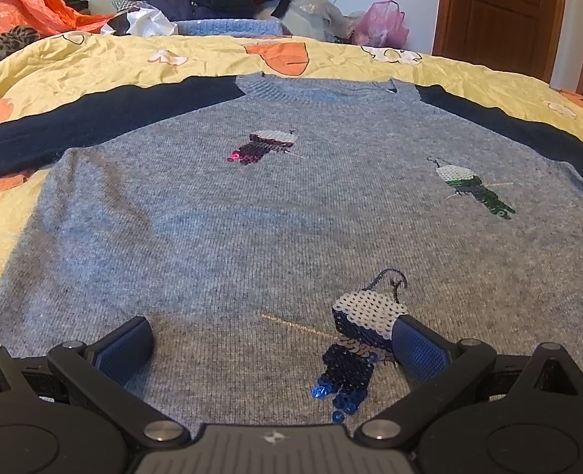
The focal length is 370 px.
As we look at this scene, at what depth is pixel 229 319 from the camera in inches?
5.77

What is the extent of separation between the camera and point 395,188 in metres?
0.228

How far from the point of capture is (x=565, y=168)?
258mm

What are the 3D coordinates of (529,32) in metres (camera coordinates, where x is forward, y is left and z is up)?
(1.737, -1.544, 1.290)

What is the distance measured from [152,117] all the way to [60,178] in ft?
0.371

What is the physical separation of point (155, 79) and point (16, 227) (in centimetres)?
26.7

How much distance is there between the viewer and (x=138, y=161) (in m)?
0.240

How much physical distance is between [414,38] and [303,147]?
2.162 m

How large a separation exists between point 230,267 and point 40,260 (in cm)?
10.2

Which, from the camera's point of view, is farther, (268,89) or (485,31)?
(485,31)

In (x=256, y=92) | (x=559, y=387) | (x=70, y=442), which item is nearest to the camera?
(x=70, y=442)

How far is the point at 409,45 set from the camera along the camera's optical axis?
196.9cm

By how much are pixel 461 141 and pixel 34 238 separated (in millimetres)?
331

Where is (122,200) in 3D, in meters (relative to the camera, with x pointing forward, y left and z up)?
(0.203, 0.099, 0.021)

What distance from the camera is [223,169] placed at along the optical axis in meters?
0.232

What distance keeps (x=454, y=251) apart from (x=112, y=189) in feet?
0.665

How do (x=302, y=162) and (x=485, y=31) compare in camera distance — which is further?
(x=485, y=31)

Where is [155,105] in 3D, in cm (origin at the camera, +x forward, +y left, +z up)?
(31.1, 12.5, 12.1)

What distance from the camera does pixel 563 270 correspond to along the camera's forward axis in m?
0.175

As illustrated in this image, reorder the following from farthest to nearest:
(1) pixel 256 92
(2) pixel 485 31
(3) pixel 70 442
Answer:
(2) pixel 485 31 > (1) pixel 256 92 > (3) pixel 70 442

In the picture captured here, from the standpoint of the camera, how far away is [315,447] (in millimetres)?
56

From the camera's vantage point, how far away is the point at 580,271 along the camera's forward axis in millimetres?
174

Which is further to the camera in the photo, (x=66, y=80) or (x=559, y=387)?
(x=66, y=80)
